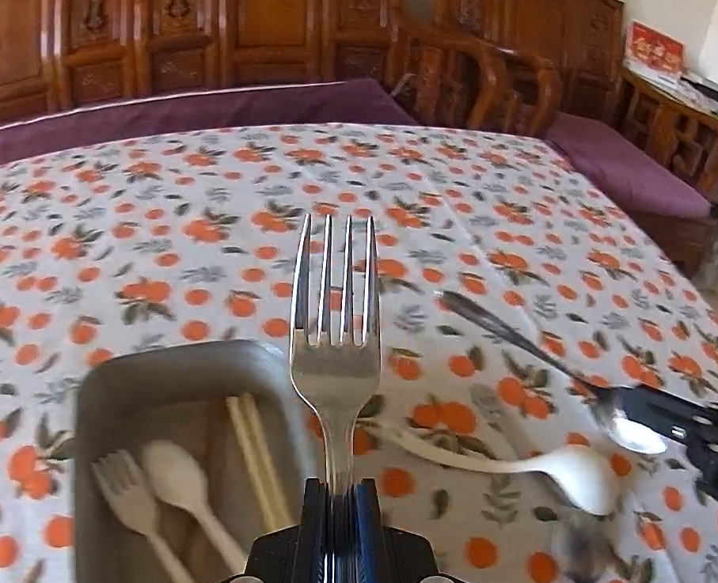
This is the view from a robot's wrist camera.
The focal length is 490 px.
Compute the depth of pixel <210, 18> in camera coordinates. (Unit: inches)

About 43.1 inches.

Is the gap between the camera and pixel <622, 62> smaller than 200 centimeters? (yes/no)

Yes

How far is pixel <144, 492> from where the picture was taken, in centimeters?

Roughly 23.8 centimeters.

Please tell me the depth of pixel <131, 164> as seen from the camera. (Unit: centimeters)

The camera is 56.0 centimeters from pixel <131, 164>.

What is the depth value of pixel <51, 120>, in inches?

The depth is 39.0 inches.

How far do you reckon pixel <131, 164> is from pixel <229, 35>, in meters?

Close to 0.770 meters.

